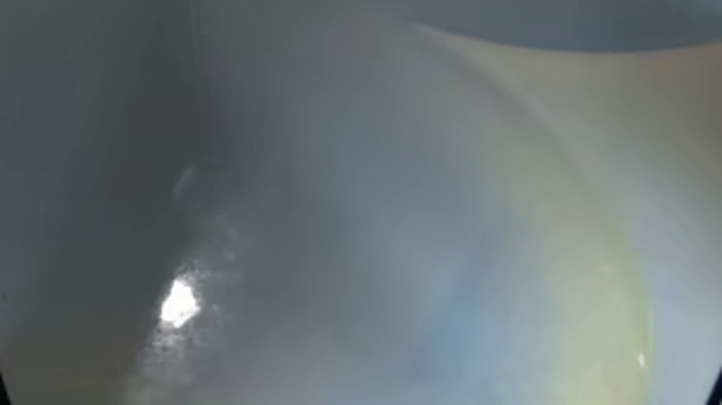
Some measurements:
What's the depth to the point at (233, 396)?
0.078 m

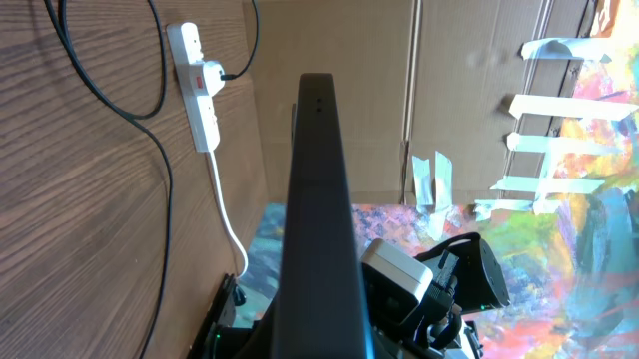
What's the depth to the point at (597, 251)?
1.083 m

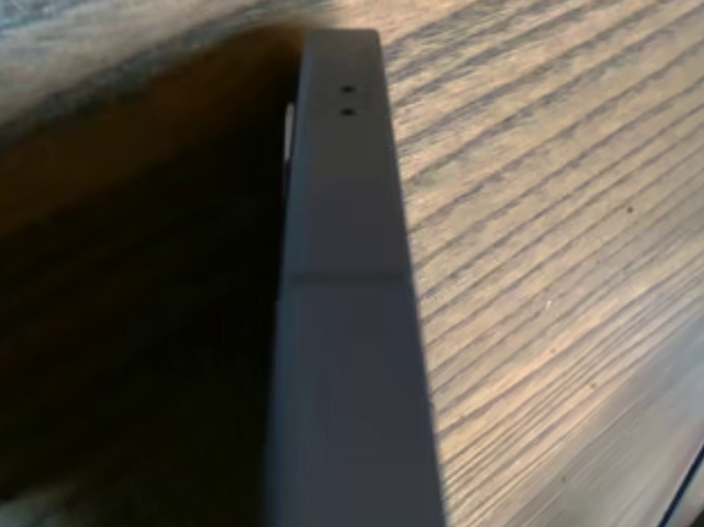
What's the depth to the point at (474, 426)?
0.161 m

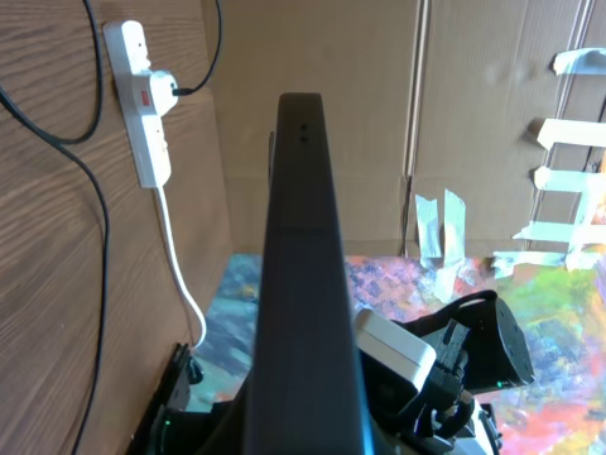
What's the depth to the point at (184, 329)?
0.728 m

